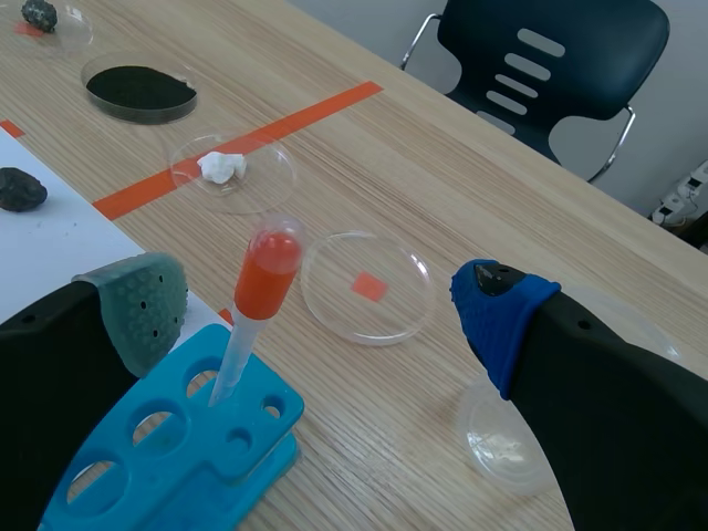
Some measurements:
In this image, the depth of the point at x=262, y=405 is roughly 157mm.
In this image, the depth of the point at x=166, y=97 is roughly 360mm.
In this image, the depth of the point at x=415, y=194 is roughly 372mm.
In this image, the depth of the point at x=0, y=97 is roughly 314mm.
